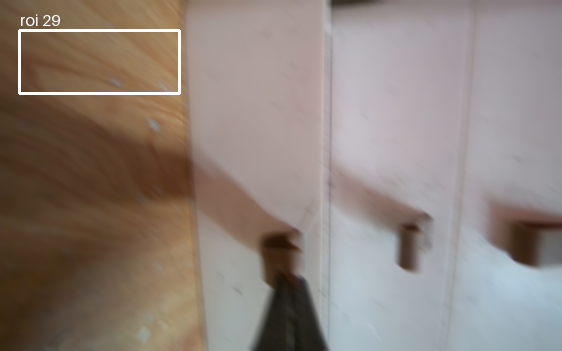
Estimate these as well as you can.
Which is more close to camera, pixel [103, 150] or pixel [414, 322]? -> Pixel [103, 150], by the look of it.
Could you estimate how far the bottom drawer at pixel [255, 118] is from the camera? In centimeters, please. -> Maybe 10.5 cm.
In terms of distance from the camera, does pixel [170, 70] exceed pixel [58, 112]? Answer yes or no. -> yes
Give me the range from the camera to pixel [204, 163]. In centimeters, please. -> Somewhere near 11.5 cm.
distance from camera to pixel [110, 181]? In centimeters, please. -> Somewhere near 7.7 cm.
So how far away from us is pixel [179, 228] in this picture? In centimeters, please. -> Depth: 11.2 cm.
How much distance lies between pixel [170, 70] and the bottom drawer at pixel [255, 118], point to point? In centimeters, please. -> roughly 4.6 cm
